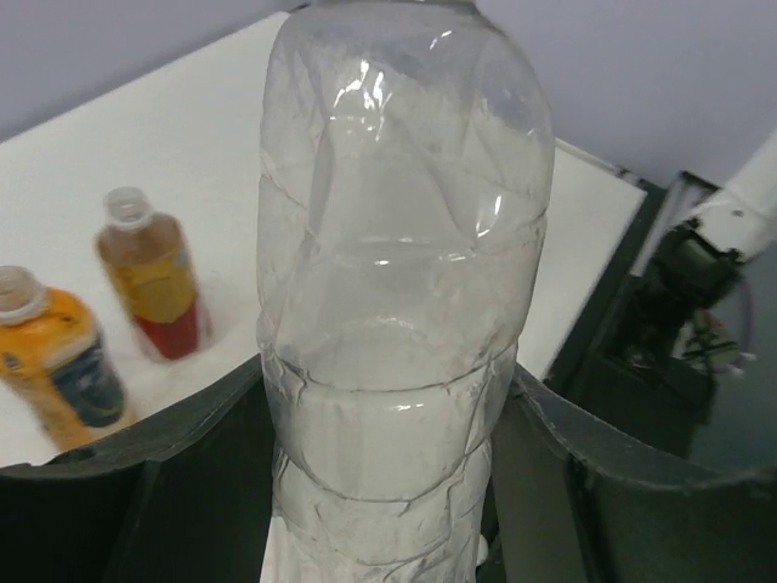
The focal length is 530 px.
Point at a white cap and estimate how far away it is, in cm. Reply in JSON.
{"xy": [12, 294], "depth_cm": 29.5}
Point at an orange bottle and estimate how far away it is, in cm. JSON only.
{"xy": [34, 334], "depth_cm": 30.5}
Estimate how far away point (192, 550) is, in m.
0.080
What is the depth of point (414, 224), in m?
0.085
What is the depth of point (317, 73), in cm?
8.2
